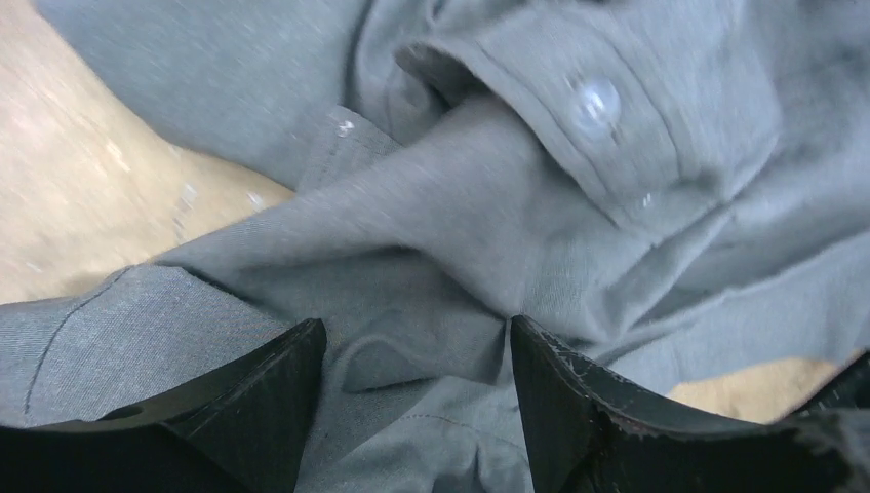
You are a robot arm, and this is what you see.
fingertips to the garment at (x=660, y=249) under 1.9 inches? Write 1 for yes and 0 for no.
0

